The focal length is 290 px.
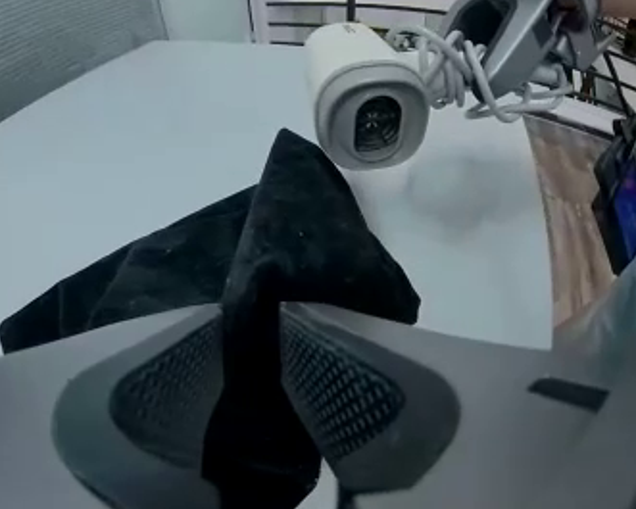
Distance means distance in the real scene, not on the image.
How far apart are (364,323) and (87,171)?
373 millimetres

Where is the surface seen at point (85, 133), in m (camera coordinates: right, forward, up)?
(-0.362, 0.328, 0.171)

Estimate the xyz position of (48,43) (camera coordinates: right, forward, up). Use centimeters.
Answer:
(-102.3, 58.7, 75.4)

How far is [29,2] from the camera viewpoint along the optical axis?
42.7cm

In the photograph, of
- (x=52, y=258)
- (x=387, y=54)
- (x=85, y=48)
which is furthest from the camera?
(x=85, y=48)

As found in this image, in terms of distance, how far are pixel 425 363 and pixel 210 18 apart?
6.701 ft

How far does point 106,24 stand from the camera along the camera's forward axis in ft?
2.474

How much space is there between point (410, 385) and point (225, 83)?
1.646 feet

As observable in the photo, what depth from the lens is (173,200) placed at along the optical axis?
0.863 ft

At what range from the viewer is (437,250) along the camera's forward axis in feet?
0.814

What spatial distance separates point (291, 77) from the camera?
421 millimetres

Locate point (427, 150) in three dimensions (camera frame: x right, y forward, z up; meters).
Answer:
(0.130, 0.317, 0.112)

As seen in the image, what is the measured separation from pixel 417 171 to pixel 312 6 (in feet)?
7.896

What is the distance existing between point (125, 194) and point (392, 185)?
284 millimetres

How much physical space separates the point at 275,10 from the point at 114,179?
253.0 cm

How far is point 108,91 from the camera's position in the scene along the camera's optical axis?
415 millimetres

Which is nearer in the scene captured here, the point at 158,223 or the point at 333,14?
the point at 158,223

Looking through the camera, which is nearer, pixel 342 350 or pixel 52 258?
pixel 342 350

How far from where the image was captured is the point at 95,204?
0.252 m

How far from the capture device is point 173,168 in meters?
0.289

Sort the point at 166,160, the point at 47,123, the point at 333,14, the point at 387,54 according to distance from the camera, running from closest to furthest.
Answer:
the point at 387,54, the point at 166,160, the point at 47,123, the point at 333,14

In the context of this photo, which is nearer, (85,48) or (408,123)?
(408,123)

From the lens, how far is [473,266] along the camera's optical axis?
240 mm
